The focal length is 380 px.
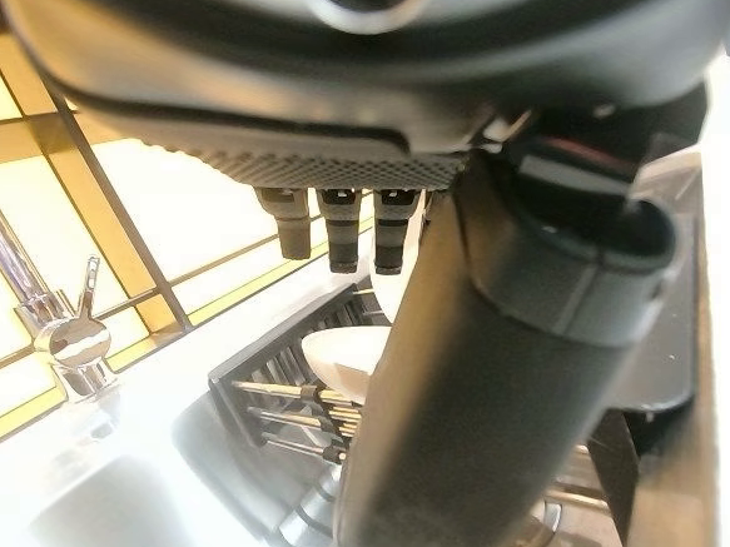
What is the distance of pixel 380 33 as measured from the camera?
1.71 inches

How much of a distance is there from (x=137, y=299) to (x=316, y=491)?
0.360 m

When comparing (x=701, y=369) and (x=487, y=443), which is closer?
(x=487, y=443)

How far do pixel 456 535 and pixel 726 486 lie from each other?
0.218 feet

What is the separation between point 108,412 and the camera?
1.180ft

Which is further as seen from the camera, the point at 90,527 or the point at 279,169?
the point at 90,527

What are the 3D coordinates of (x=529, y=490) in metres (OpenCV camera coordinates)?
(0.030, 0.040, 0.068)

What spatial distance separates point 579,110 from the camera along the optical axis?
0.051 m

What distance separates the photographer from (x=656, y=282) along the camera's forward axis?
0.169ft

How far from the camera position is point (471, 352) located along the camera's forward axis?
59 mm

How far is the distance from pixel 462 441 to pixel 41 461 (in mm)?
400

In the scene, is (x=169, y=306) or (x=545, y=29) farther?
(x=169, y=306)

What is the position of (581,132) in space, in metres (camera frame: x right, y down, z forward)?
(0.030, -0.019, 0.052)

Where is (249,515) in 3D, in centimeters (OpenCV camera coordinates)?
(-11.9, 25.1, 39.2)

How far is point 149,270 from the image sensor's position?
56.7 centimetres

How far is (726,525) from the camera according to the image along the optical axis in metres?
0.078

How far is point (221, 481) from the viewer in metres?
0.381

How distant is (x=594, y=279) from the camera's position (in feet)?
0.164

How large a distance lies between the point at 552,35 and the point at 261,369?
428 millimetres

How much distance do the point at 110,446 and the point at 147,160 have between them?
0.425 m

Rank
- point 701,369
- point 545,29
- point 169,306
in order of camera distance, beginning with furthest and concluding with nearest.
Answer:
point 169,306, point 701,369, point 545,29

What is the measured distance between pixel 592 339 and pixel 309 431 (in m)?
0.357

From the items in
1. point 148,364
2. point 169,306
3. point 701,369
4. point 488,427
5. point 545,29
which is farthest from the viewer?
point 169,306
